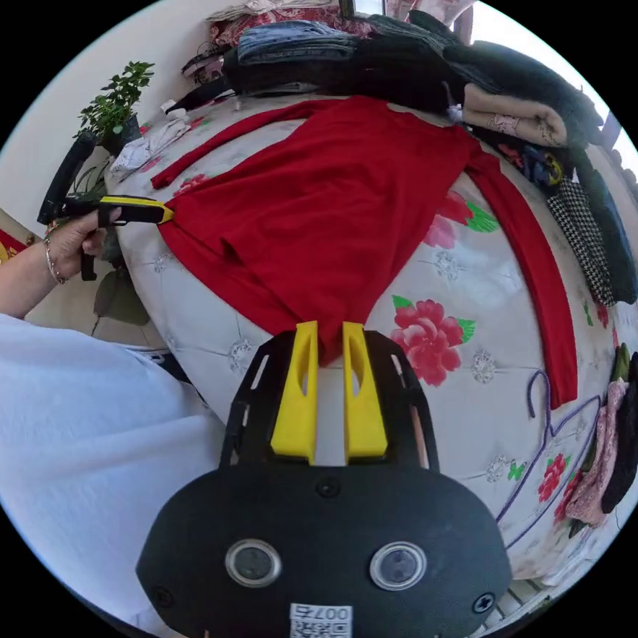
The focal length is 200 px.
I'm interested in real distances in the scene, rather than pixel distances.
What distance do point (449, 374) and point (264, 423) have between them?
0.187 metres

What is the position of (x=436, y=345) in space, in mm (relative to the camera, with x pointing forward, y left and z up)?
(185, -119, -25)

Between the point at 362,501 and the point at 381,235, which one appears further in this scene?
the point at 381,235

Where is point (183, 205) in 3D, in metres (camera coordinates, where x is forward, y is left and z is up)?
(0.251, 0.213, 0.181)

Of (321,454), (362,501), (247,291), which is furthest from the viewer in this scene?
(247,291)

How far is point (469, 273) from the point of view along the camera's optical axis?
0.204m

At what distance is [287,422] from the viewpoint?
66mm

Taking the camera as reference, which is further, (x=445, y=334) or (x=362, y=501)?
(x=445, y=334)

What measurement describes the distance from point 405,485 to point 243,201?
0.314 meters

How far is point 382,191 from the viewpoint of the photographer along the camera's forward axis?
22.1cm

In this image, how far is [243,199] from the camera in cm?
24.2

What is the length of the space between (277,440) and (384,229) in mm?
219

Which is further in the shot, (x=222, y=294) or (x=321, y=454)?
(x=222, y=294)

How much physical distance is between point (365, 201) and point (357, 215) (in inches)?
1.10

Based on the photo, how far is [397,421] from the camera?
6.3cm

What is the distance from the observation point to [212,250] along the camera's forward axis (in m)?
0.226

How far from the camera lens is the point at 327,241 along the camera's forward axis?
21.0cm

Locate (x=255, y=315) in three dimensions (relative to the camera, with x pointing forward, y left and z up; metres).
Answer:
(0.200, 0.065, 0.004)

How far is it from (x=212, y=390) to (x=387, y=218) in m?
0.267

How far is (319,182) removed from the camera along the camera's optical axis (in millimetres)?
232

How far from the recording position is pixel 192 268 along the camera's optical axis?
22.6 cm

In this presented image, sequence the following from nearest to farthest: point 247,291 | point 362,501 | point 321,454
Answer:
point 362,501
point 321,454
point 247,291

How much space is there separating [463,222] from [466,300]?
0.124m
